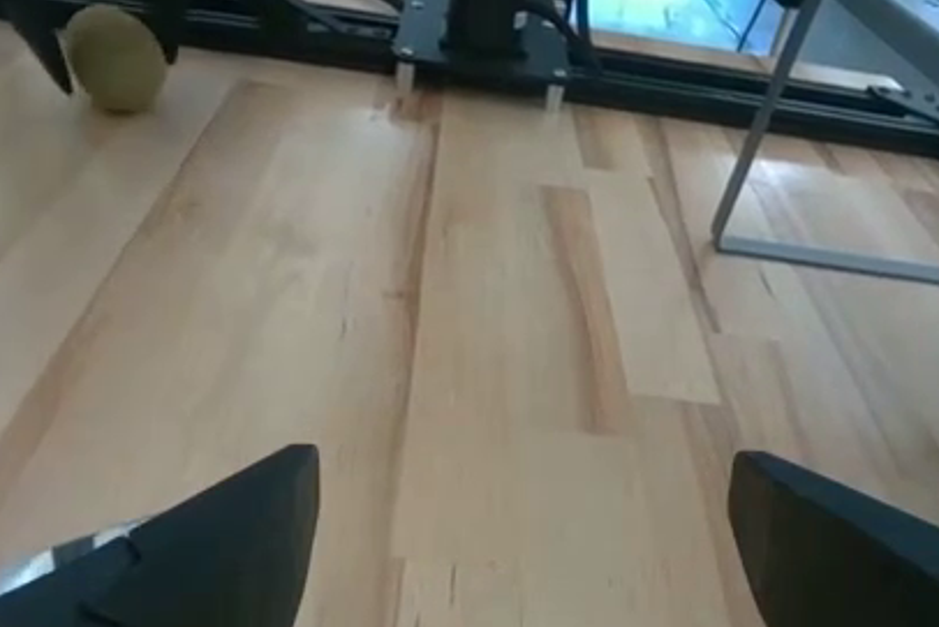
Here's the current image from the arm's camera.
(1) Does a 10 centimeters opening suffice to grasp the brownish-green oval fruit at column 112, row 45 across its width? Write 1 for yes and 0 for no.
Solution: 1
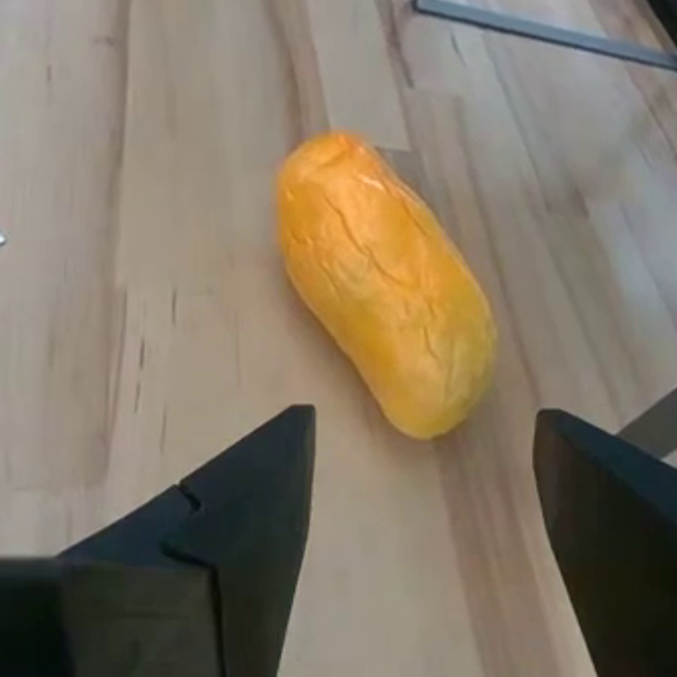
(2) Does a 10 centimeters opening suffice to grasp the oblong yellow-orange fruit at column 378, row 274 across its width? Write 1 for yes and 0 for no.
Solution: 1
